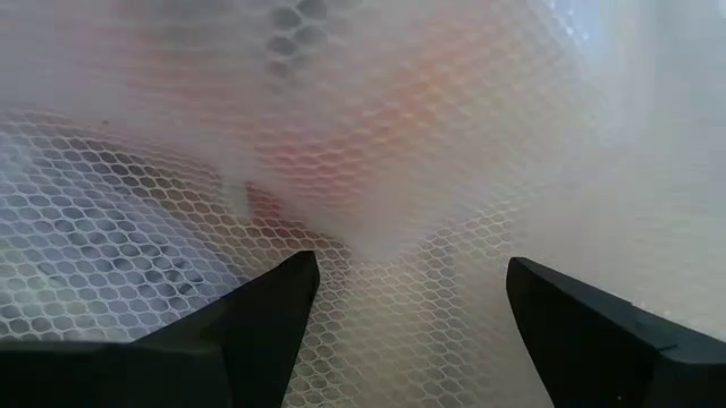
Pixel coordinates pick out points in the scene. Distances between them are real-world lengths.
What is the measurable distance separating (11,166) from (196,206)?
51 mm

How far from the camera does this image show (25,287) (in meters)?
0.094

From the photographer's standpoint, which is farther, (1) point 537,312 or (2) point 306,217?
(2) point 306,217

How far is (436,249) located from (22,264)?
121 millimetres

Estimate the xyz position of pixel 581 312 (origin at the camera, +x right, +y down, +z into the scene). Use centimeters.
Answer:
(4.0, 2.0, 6.8)

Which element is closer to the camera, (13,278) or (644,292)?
(13,278)

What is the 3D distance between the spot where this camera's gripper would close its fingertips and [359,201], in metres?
0.032

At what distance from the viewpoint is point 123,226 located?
10.9 centimetres

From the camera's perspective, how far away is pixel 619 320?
64 mm

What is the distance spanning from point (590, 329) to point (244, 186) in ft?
0.344

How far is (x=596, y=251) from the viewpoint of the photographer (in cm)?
14.1

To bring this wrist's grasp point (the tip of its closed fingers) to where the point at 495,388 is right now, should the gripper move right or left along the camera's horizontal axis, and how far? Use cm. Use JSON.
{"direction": "right", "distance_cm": 2.8}

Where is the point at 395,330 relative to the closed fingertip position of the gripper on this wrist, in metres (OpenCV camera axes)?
(-0.001, 0.019, 0.003)

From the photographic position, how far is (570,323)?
7.0cm

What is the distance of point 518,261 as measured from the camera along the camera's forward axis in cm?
9.6

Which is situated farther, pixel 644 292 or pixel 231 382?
pixel 644 292

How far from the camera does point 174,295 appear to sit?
103 mm

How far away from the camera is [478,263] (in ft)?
0.427

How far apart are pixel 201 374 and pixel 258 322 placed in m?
0.019

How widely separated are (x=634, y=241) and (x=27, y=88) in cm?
21.9

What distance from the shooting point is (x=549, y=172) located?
0.156 metres

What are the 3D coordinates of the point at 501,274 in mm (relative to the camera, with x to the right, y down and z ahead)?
(35, 18, 96)

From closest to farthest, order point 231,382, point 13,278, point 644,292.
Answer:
point 231,382 < point 13,278 < point 644,292

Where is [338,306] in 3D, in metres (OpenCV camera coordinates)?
(-0.009, 0.030, 0.113)

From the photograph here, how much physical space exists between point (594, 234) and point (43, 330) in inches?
7.16

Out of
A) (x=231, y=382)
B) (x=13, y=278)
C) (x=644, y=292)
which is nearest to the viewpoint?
(x=231, y=382)

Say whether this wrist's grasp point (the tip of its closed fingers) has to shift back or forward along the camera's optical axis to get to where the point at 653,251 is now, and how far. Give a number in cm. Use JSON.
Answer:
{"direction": "forward", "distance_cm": 3.5}
